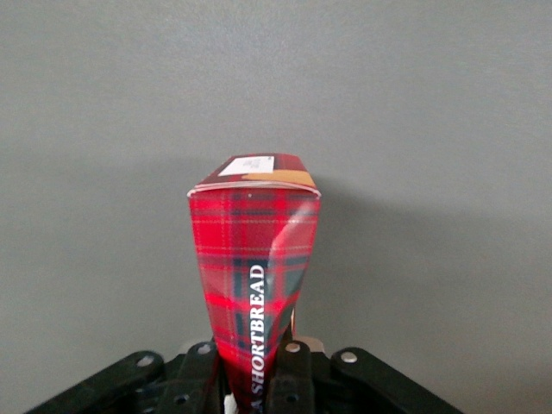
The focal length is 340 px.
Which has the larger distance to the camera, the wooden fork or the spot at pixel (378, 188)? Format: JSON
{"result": null}
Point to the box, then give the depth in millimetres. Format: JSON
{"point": [255, 258], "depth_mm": 97}
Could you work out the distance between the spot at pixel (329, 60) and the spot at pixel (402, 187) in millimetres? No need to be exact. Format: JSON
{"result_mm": 122}
